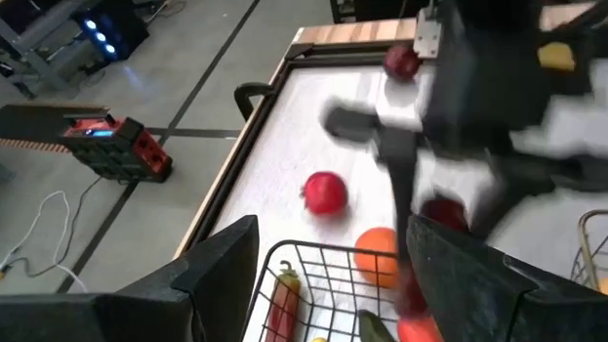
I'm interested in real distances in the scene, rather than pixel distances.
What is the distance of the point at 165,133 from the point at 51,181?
0.853m

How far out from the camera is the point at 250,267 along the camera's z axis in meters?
0.092

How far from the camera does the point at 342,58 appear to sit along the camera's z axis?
723mm

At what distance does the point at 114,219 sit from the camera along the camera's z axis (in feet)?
5.817

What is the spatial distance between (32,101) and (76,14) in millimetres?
951

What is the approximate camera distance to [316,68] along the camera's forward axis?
0.737 metres

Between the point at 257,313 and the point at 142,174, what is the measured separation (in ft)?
5.457

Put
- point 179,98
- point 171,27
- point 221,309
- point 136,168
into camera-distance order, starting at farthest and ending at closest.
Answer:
point 171,27 > point 179,98 > point 136,168 > point 221,309

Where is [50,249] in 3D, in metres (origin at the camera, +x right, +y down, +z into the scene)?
(-1.433, 0.443, 1.758)

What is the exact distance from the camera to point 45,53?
2715mm

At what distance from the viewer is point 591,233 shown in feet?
1.257

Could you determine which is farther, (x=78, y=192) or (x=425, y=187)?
(x=78, y=192)

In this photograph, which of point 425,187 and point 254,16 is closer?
point 425,187

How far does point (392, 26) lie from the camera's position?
0.760 m

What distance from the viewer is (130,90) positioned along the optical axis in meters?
2.636

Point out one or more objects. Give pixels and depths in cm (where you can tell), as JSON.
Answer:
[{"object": "orange", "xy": [379, 260]}, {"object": "red apple", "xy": [325, 193], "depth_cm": 45.9}]

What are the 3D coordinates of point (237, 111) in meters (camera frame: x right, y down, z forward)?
(-0.439, -0.391, 2.101)

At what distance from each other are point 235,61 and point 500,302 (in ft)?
8.762
